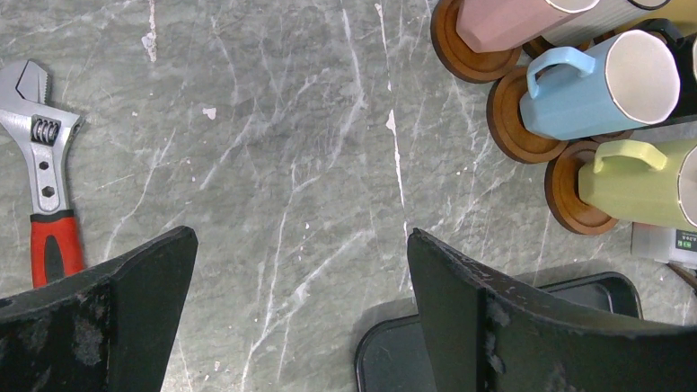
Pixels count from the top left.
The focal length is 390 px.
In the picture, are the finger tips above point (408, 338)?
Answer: yes
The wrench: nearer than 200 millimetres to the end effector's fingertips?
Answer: no
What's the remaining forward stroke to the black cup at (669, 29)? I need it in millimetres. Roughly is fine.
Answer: approx. 265 millimetres
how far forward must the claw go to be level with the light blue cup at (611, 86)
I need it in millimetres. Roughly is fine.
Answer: approx. 190 millimetres
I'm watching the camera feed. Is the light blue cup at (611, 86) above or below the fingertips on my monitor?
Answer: above
